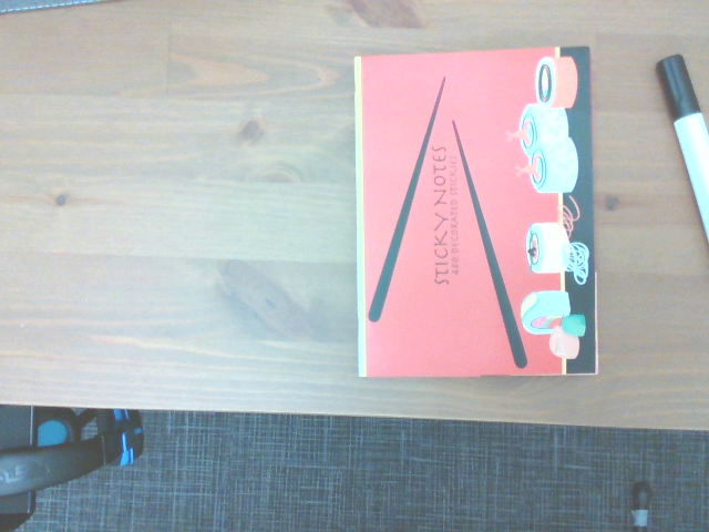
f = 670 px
- more remote of the spot at pixel (151,509) and the spot at pixel (471,167): spot at pixel (151,509)
- depth reading for the spot at pixel (194,26) (inches): 15.2
- sensor-to-spot at pixel (513,185) distance (inches): 14.6
- the spot at pixel (463,386) distance from viewpoint (inches): 14.7
- the spot at pixel (243,302) range from camera (inches): 14.9
- Euclidean distance the spot at pixel (194,26) to the spot at pixel (463,386) (inches): 10.0
